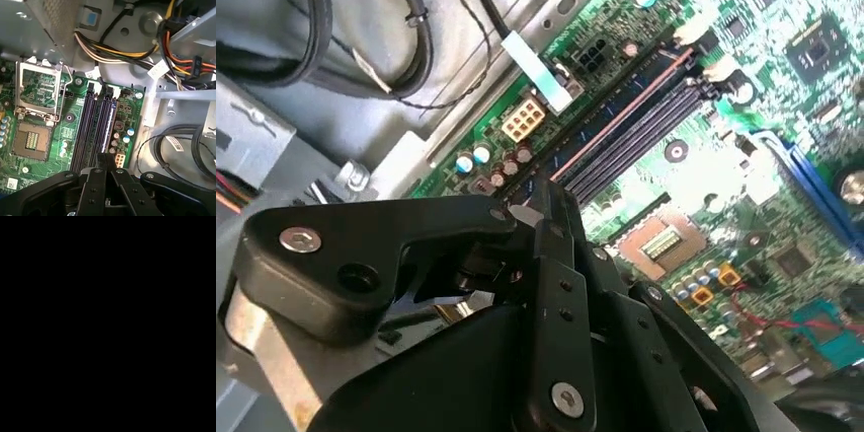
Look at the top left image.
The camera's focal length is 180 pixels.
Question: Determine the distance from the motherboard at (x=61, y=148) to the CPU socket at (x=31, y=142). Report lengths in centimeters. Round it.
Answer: about 4 centimeters

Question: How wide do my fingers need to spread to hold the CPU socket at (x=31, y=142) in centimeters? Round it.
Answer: about 4 centimeters

